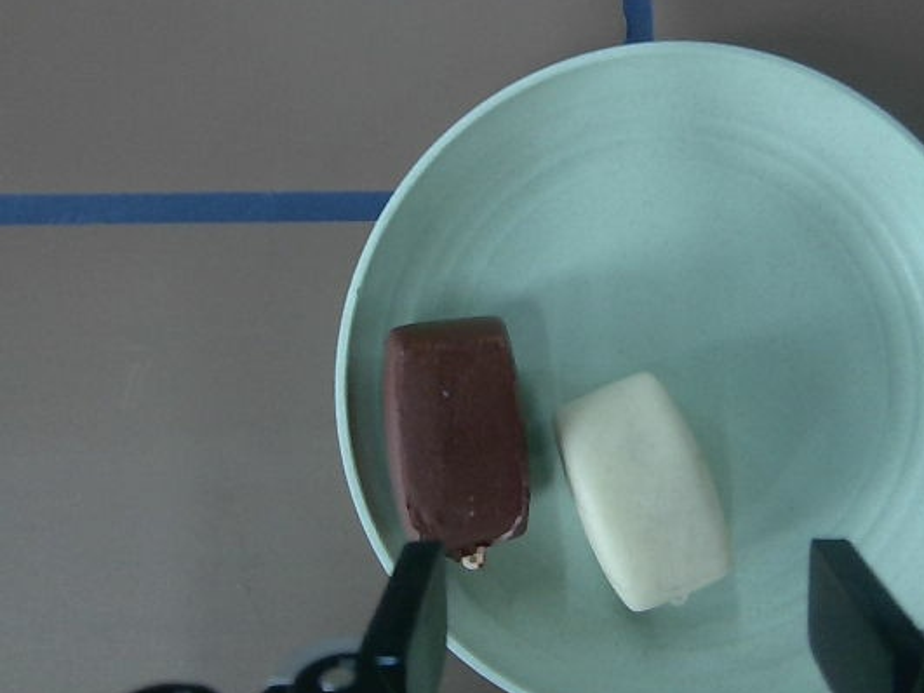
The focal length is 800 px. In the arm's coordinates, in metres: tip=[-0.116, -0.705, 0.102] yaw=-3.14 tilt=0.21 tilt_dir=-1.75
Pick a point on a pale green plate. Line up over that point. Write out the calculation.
Pale green plate: pixel (702, 215)
Going straight down, the gripper lands at: (598, 519)
Offset right in the image ≈ 0.036 m
Offset up in the image ≈ 0.090 m
Image right, in the arm's axes = (cos(yaw), sin(yaw)) = (cos(-3.14), sin(-3.14)) = (-1.000, -0.002)
Image up, in the arm's axes = (-sin(yaw), cos(yaw)) = (0.002, -1.000)
Move = offset right × image right + offset up × image up = 0.036 × (-1.000, -0.002) + 0.090 × (0.002, -1.000) = (-0.036, -0.090) m
New position = tip + move = (-0.116, -0.705) + (-0.036, -0.090) = (-0.152, -0.795) m
Length of the move = √((-0.036)² + (-0.090)²) = 0.097 m
Lined up before moving (within 0.02 m)? 0.097 ≥ 0.02, so no
